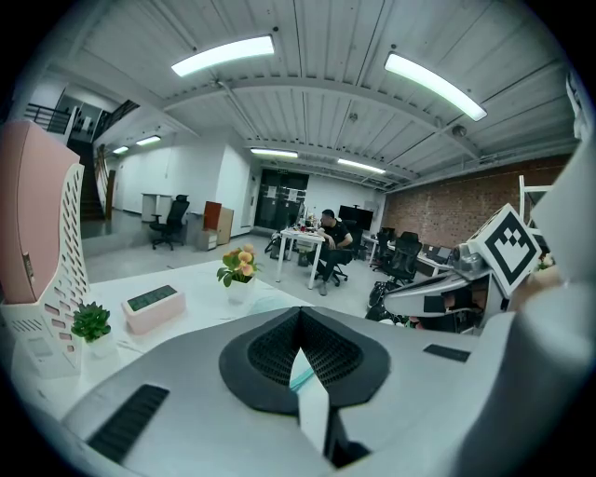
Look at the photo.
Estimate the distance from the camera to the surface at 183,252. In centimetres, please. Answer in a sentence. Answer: From where the picture was taken, the surface at 183,252 is about 220 centimetres away.
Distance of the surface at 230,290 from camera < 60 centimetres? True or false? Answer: true
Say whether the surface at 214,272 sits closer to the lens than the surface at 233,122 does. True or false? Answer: true
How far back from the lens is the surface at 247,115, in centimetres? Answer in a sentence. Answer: In camera coordinates, the surface at 247,115 has a depth of 225 centimetres.
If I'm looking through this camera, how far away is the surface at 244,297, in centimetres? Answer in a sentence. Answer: From where the picture was taken, the surface at 244,297 is about 34 centimetres away.
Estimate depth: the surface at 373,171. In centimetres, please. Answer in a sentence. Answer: Along the camera's viewing axis, the surface at 373,171 is 364 centimetres out.
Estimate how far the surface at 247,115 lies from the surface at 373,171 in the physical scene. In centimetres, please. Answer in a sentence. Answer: Measured in 3D, the distance from the surface at 373,171 to the surface at 247,115 is 360 centimetres.
